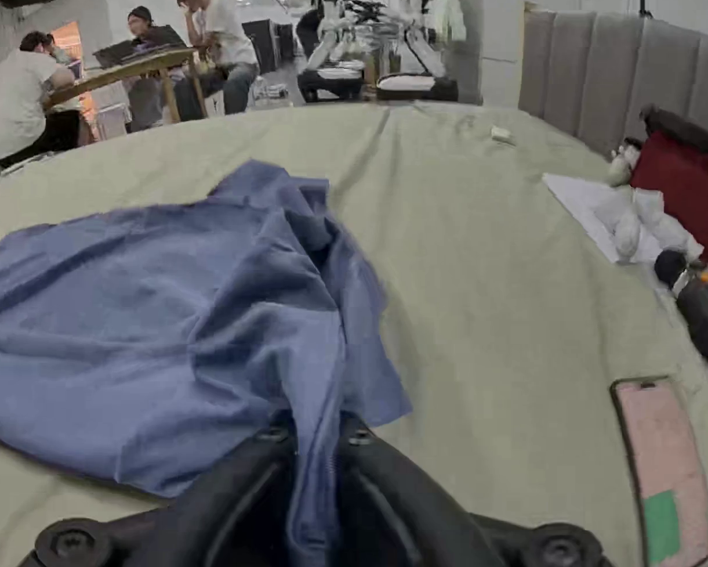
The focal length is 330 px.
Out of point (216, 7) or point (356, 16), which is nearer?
point (216, 7)

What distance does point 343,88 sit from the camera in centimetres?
309.2

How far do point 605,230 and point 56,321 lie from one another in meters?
0.618

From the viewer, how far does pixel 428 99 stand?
244.0cm

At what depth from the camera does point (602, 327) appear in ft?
0.805

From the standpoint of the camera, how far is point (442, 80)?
2391mm

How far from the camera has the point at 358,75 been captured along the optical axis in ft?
10.140

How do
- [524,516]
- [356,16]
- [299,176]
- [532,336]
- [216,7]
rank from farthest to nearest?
[356,16]
[216,7]
[299,176]
[532,336]
[524,516]

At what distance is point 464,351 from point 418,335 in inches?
1.47

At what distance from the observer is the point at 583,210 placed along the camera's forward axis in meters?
0.394

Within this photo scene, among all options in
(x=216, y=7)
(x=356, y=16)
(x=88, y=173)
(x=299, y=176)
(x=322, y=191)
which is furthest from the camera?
(x=356, y=16)

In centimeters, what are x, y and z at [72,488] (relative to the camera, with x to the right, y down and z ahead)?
(-17.7, 13.7, 13.2)

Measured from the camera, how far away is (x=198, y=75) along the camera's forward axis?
1.813 m

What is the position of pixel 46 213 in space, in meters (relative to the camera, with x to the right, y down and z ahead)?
(-0.590, -0.130, 0.438)

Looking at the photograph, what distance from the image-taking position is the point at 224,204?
0.339 meters

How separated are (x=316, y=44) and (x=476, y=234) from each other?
12.200ft

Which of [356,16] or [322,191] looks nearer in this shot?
[322,191]

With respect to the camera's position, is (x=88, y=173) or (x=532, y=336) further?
(x=88, y=173)

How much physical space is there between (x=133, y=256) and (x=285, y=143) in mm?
423

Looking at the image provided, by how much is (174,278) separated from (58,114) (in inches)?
81.95

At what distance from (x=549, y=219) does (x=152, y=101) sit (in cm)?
255.3

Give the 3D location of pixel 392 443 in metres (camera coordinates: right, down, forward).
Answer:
(0.025, 0.097, 0.185)

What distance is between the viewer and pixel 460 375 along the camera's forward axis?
0.220 m
